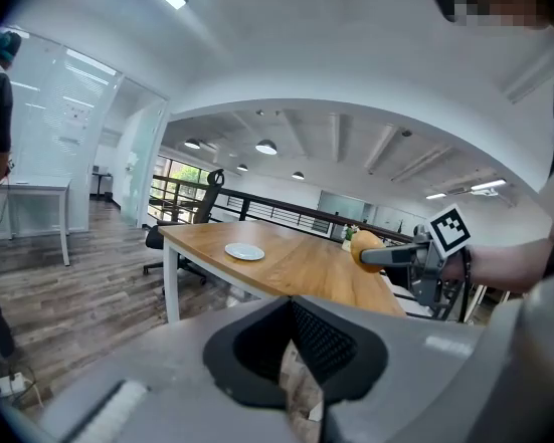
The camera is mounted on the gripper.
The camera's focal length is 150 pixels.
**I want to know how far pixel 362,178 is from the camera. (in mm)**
5741 millimetres

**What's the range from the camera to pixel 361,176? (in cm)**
574.7 centimetres

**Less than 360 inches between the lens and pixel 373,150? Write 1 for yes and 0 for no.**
1

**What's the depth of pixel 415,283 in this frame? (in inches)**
8.0 inches

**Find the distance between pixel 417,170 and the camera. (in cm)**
374.3 centimetres

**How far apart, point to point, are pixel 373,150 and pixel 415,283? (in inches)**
222.8 inches

